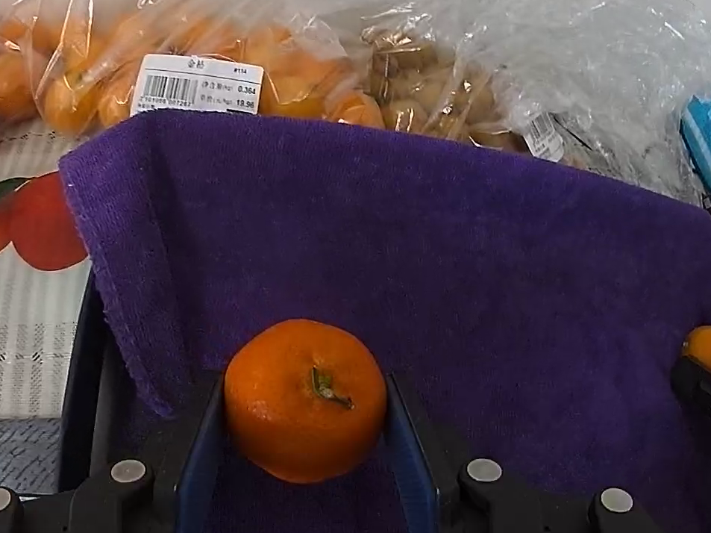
Q1. Find the true width of the small round orange tangerine at pixel (305,390). Answer in cm. Roughly is fine. Leave out the unit.
A1. 4

Q2. Tell me: the small round orange tangerine at pixel (305,390) or the purple terry towel, which is nearer the camera?
A2. small round orange tangerine

Q3. The purple terry towel at pixel (537,295) is how far from the small round orange tangerine at pixel (305,390), in cm? Roughly is fine. Leave out the unit.
A3. 13

